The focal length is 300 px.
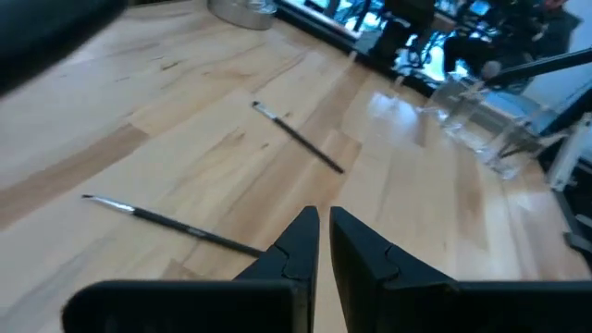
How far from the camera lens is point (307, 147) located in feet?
1.15

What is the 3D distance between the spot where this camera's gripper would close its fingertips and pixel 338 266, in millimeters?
22

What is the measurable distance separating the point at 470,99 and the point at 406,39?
0.614ft

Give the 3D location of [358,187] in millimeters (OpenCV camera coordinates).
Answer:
(66, 20, 331)

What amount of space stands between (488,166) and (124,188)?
0.52m

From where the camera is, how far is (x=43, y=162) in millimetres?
221

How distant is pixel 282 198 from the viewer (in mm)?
280

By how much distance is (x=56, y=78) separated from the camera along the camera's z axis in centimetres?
29.0

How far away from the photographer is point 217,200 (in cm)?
25.3

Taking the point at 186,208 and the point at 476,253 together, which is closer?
the point at 186,208

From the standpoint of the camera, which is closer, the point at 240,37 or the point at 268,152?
the point at 268,152

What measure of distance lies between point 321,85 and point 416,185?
22.1cm

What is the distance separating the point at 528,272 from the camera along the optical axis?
0.33 meters

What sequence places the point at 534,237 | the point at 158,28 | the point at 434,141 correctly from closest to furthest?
the point at 534,237 → the point at 158,28 → the point at 434,141

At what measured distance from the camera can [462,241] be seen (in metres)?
0.33

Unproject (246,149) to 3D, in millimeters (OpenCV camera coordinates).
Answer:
(-53, -21, 311)

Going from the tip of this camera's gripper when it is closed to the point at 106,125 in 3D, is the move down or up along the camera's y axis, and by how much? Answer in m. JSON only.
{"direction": "up", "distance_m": 0.059}

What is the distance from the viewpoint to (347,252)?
81 mm

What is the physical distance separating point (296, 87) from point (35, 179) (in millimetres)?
329

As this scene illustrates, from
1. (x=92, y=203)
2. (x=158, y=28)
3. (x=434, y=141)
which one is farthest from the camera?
(x=434, y=141)

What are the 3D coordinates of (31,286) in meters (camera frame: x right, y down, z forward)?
(-0.149, 0.065, 0.166)

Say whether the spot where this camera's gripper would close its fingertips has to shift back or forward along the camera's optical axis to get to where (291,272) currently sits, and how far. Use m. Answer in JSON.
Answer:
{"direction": "back", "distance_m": 0.049}

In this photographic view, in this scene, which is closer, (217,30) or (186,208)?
(186,208)

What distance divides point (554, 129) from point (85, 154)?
732 mm

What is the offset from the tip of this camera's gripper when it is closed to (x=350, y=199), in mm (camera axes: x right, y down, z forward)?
(44, 12, 203)

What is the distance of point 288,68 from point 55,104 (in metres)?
0.32

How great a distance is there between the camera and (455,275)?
288mm
